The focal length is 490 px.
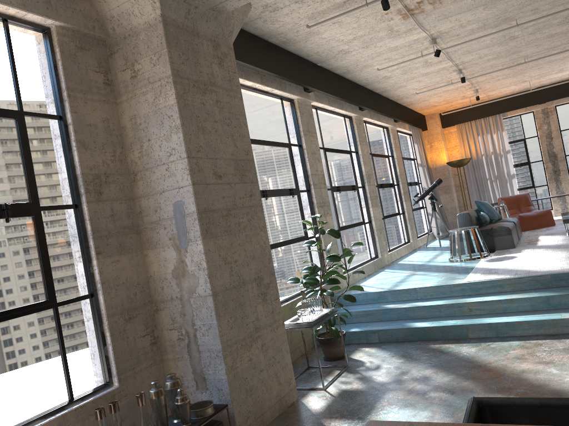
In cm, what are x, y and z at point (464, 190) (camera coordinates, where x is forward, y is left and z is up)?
(1319, -483, 60)

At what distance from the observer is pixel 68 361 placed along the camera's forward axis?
315cm

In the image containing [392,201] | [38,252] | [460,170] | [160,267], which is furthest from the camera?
[460,170]

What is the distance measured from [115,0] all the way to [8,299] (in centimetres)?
222

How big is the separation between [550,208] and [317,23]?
31.1ft

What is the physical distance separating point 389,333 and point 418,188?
7.32m

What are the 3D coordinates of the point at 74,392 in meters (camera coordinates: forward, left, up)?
(3.14, 1.34, -1.15)

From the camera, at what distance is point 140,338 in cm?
360

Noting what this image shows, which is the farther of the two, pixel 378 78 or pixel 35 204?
pixel 378 78

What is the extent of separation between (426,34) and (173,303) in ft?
16.6

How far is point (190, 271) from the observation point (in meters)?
3.58

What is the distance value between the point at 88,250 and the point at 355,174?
568 cm

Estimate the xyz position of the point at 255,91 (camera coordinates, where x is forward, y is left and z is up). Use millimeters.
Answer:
(5861, 340, 1451)

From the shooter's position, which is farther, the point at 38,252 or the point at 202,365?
the point at 202,365

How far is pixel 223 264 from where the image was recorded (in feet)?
12.0

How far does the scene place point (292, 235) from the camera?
606 cm

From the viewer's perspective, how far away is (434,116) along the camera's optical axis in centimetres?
1292

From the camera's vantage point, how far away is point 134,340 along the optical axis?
3546 millimetres

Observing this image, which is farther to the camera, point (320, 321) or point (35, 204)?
point (320, 321)

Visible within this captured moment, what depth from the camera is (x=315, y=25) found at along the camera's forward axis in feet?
17.6

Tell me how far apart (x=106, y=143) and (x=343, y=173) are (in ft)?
15.9

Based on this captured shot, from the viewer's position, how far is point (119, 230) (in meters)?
3.61

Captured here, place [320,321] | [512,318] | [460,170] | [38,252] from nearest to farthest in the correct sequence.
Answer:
[38,252] < [320,321] < [512,318] < [460,170]
